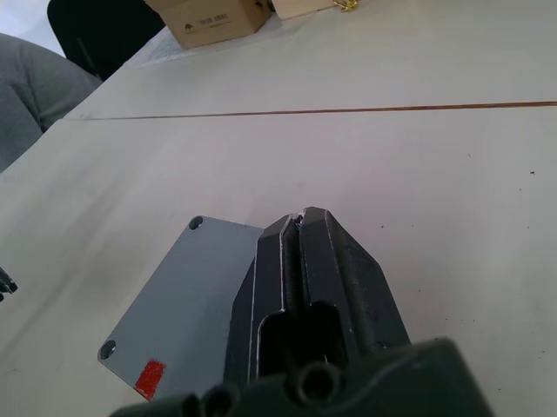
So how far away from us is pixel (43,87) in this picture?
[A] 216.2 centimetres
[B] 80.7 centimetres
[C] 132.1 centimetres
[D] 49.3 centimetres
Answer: B
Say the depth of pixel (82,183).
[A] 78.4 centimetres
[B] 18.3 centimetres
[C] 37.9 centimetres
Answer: C
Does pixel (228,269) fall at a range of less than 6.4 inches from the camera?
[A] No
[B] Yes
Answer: B
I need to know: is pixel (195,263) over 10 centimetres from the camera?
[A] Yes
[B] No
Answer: A
